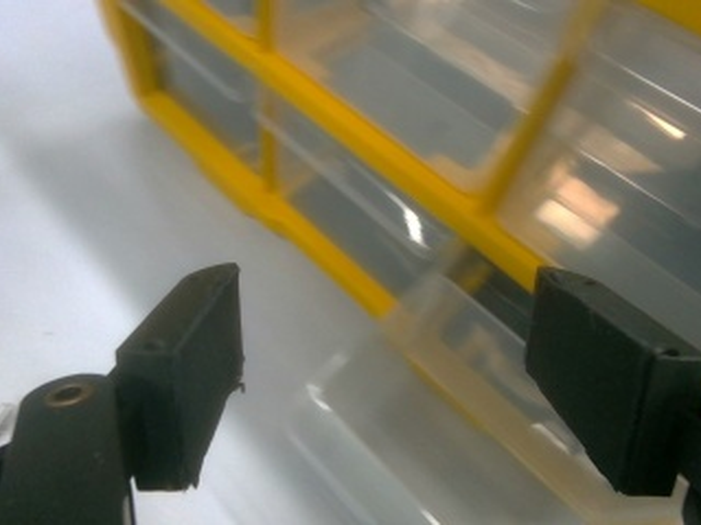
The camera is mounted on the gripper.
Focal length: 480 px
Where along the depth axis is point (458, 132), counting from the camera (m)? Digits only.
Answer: 0.164
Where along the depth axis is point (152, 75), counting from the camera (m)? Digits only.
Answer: 0.310
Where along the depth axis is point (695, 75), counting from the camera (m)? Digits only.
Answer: 0.105
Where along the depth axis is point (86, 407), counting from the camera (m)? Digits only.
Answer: 0.060
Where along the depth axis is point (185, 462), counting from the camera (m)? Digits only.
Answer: 0.069
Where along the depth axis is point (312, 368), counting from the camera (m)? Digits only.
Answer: 0.259
